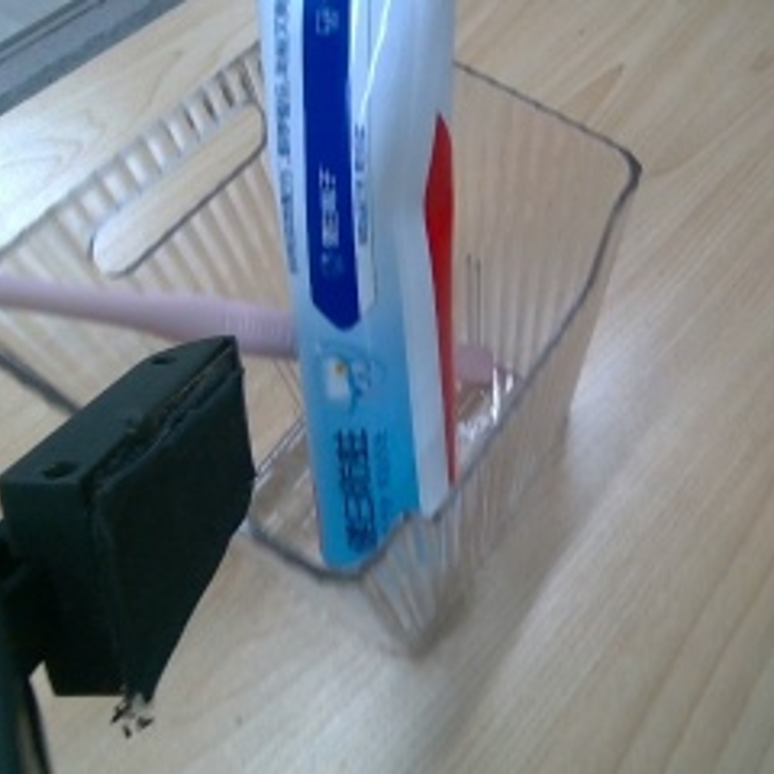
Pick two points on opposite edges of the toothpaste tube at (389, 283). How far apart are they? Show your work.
Physical size ≈ 3.5 cm
Opposite edges: (291, 283), (449, 283)
Apparent size = 449 − 291 = 158 px
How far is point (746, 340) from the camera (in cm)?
25.4
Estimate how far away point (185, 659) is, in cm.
20.0
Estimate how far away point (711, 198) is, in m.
0.29
